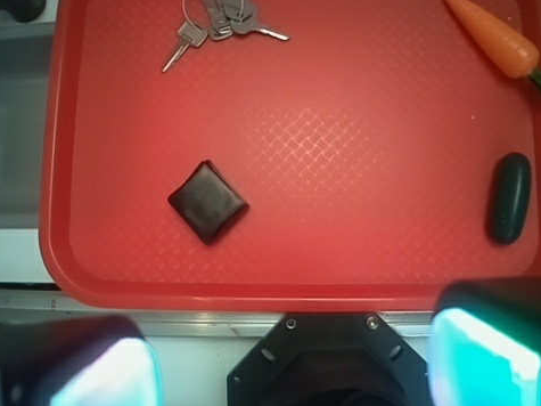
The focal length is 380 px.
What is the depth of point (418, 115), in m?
0.307
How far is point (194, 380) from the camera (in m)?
0.289
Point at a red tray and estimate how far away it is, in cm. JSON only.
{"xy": [360, 131], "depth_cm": 30.5}
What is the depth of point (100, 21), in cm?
31.1
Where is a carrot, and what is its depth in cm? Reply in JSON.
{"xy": [505, 46], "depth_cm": 29.5}
